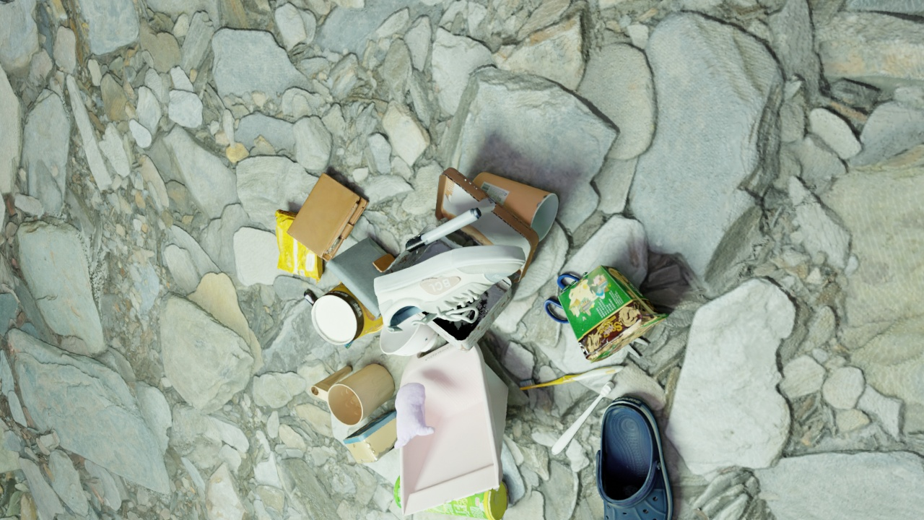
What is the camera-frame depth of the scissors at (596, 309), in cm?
100.6
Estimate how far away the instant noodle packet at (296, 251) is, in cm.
126.7
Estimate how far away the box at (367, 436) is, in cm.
122.5
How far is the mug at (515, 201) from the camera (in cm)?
99.7
